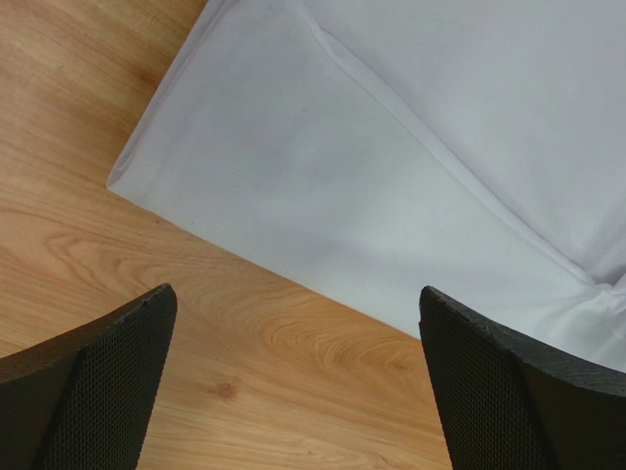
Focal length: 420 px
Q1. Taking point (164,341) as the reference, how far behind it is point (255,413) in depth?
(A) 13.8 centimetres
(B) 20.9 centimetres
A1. (A) 13.8 centimetres

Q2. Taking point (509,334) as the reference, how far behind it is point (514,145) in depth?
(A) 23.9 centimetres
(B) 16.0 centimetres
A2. (B) 16.0 centimetres

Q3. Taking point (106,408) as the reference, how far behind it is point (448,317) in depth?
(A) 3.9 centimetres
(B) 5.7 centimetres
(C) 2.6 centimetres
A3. (C) 2.6 centimetres

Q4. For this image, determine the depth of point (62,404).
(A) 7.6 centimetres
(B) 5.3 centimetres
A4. (A) 7.6 centimetres

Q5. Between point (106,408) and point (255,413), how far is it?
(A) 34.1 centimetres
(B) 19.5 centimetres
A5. (B) 19.5 centimetres

